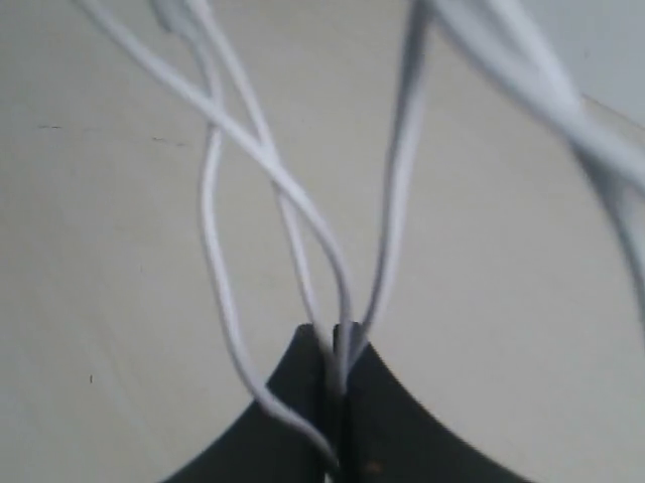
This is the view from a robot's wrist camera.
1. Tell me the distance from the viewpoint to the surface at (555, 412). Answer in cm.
I'd estimate 36 centimeters.
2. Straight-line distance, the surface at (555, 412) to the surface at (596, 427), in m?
Around 0.03 meters.
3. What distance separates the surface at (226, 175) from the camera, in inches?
Estimated at 19 inches.
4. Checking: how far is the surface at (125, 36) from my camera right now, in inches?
The surface at (125, 36) sits about 23 inches away.
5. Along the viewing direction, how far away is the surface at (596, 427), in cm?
I'd estimate 35 centimeters.
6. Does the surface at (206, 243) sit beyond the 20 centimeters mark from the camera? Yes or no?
Yes
